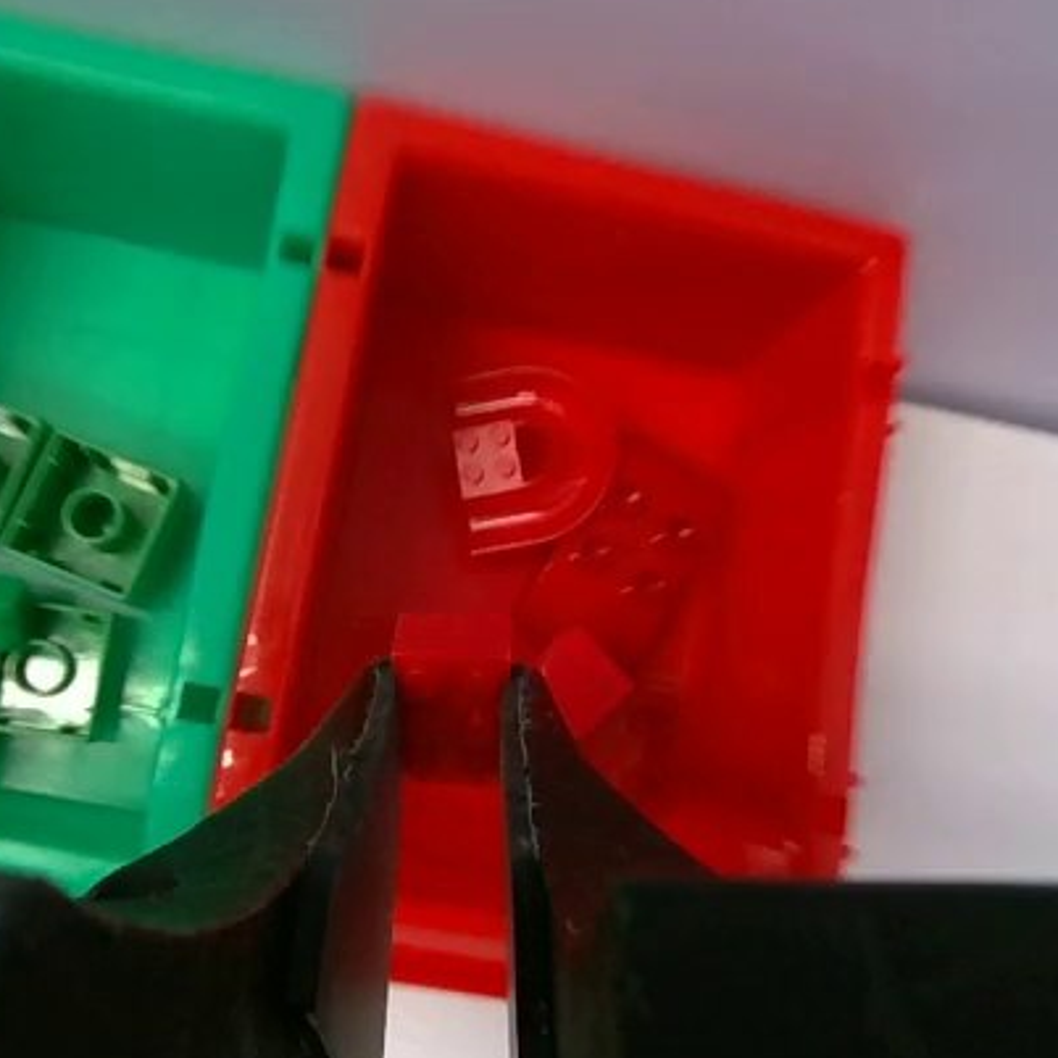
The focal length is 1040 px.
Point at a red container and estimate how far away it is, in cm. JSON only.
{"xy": [601, 385], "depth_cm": 28.3}
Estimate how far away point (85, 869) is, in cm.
21.1
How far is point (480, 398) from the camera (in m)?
0.272
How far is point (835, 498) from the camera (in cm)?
21.3
